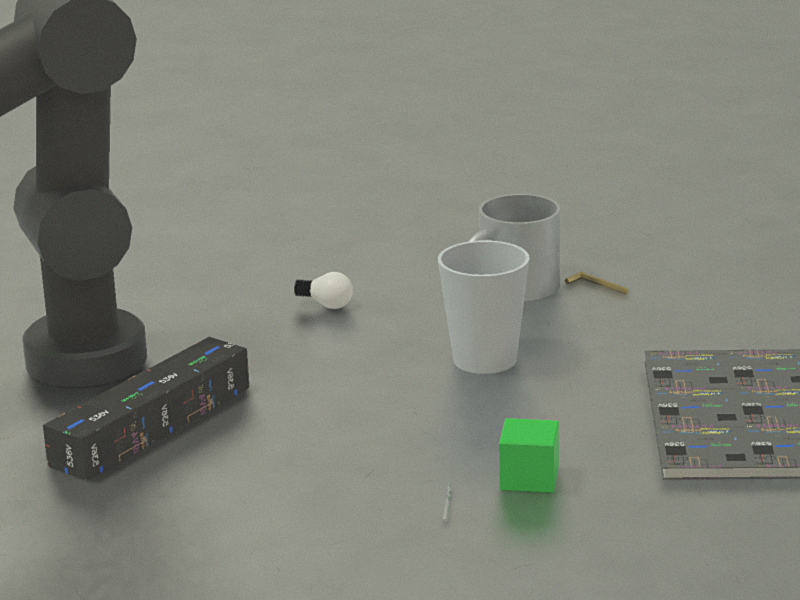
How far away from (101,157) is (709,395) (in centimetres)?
56.4

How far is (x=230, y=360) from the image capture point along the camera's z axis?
1.815m

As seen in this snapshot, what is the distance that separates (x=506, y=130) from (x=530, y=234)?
1.635 ft

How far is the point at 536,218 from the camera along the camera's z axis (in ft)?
6.699

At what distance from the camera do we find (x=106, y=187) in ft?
5.989

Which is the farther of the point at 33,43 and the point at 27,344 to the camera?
the point at 27,344

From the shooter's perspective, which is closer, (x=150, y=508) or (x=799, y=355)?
(x=150, y=508)

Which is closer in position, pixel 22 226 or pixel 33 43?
pixel 33 43

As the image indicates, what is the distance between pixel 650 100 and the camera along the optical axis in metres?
2.537

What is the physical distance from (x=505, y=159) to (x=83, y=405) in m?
0.776

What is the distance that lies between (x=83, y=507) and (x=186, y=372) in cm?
17.9

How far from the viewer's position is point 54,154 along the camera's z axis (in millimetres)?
1791

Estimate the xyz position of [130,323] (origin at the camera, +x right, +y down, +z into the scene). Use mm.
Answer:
(-246, 21, 1896)

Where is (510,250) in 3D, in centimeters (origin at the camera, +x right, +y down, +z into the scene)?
(9.9, -4.5, 186.9)

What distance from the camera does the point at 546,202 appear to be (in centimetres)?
202.7

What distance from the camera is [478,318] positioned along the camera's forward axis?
6.000 ft

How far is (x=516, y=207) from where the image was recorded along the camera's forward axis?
2.042m
